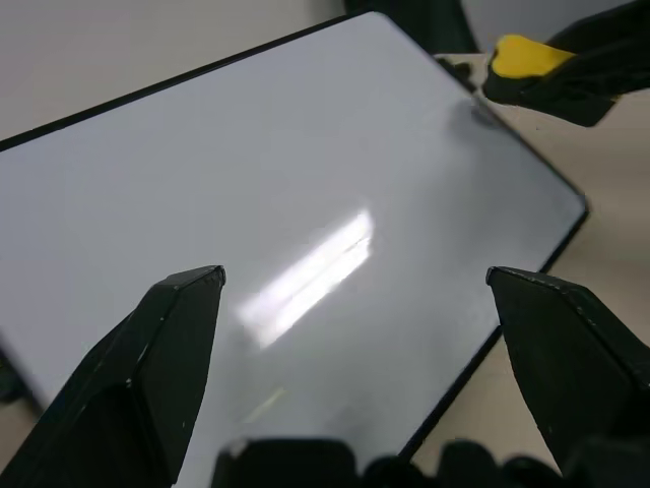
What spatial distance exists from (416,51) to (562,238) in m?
0.15

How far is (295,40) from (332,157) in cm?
8.8

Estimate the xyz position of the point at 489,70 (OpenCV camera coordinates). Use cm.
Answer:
(8.9, -9.5, 21.5)

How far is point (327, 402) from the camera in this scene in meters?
0.15

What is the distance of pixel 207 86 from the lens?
0.20 meters

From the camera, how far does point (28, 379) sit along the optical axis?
12.8 centimetres

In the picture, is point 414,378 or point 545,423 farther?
point 414,378

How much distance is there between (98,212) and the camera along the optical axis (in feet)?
0.52

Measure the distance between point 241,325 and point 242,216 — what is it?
4.9 centimetres

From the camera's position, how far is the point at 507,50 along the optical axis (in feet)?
0.70

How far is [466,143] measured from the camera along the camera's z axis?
23.6 cm

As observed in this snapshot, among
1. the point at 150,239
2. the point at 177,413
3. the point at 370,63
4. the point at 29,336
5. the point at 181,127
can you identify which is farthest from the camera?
the point at 370,63

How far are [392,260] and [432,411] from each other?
0.216 ft

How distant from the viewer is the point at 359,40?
25.5 centimetres

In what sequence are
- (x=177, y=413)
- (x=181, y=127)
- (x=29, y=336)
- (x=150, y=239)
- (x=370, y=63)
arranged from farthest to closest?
(x=370, y=63), (x=181, y=127), (x=150, y=239), (x=29, y=336), (x=177, y=413)

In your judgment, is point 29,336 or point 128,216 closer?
point 29,336

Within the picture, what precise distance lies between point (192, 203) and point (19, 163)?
2.67 inches

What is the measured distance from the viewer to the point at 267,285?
6.49 inches

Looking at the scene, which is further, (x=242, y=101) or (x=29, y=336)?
(x=242, y=101)

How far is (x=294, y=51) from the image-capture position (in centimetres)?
23.4

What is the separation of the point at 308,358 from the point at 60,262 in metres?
0.10

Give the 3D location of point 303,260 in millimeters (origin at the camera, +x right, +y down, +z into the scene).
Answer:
(-9, 6, 174)

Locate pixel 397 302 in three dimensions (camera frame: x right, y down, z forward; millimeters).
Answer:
(32, 25, 177)
